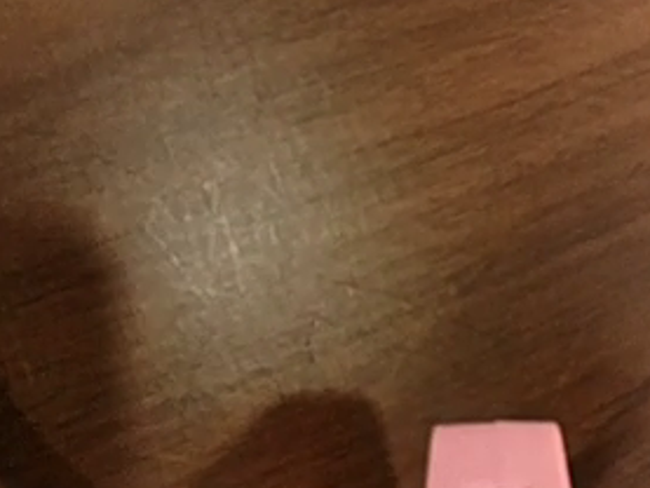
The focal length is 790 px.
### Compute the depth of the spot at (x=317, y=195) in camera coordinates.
16.7 cm

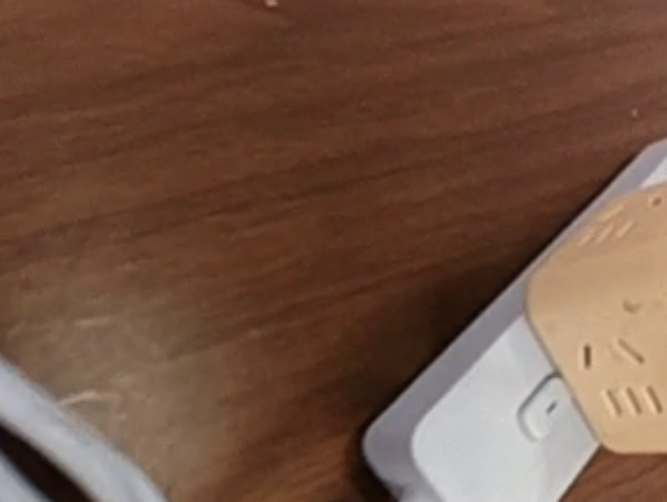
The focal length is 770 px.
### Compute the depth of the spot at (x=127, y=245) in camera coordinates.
18.3 cm

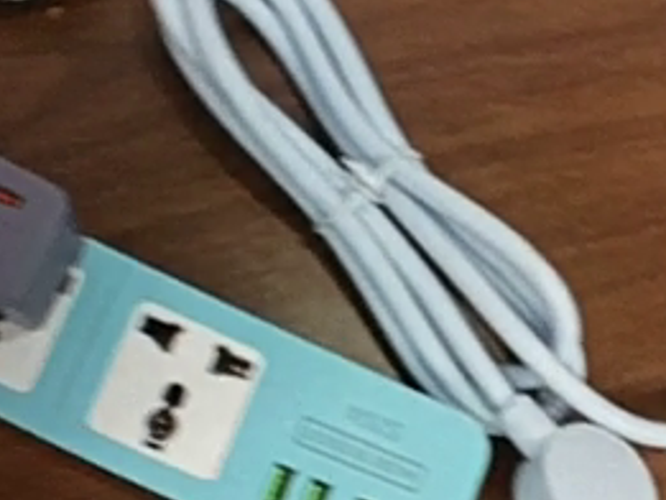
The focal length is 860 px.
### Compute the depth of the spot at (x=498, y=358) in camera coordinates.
24.2 cm

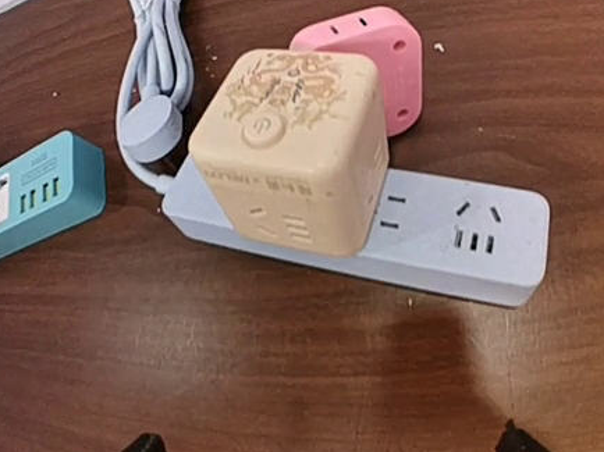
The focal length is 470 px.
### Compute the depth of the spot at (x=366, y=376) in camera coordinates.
20.9 cm

